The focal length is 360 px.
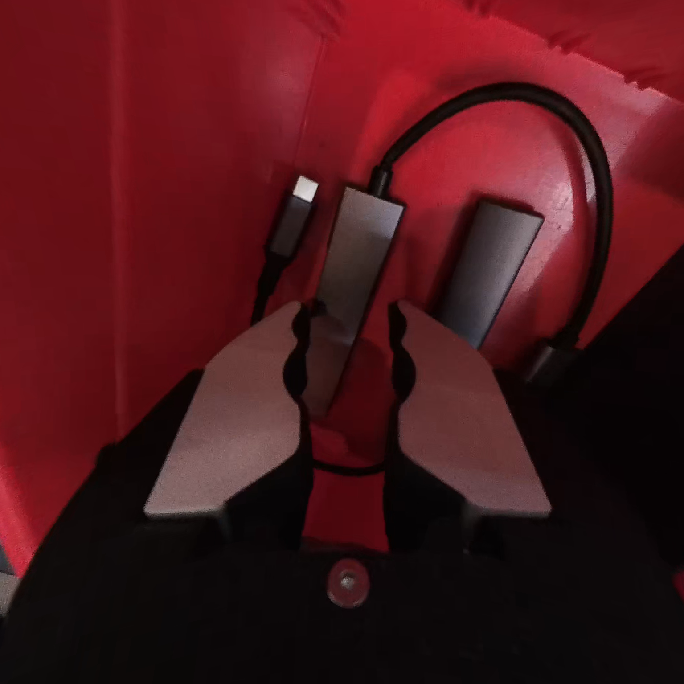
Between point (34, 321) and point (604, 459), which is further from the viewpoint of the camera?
point (604, 459)

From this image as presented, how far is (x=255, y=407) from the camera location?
0.272ft

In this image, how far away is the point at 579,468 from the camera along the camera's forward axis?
0.220 feet

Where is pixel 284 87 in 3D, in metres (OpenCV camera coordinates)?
(-0.015, -0.067, 0.094)

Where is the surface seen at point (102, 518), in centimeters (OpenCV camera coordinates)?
(-4.0, 3.0, 6.3)

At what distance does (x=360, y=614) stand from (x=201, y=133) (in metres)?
0.086

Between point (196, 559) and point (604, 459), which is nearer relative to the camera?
point (196, 559)

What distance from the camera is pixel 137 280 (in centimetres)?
7.3

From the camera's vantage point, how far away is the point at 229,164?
0.086 metres

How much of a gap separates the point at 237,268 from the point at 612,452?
132 millimetres

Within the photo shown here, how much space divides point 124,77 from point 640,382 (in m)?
0.147

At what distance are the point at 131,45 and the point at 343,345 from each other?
11.2cm

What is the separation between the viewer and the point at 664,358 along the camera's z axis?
10.5cm

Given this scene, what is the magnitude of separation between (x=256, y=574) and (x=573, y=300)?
0.133 meters

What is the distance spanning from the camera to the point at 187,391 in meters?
0.088

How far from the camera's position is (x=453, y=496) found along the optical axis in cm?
6.4

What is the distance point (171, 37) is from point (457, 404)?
0.281ft

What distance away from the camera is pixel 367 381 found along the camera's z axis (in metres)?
0.168

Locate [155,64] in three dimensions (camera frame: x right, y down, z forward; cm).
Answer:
(-2.8, -4.2, 5.5)

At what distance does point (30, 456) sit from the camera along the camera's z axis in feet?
0.214
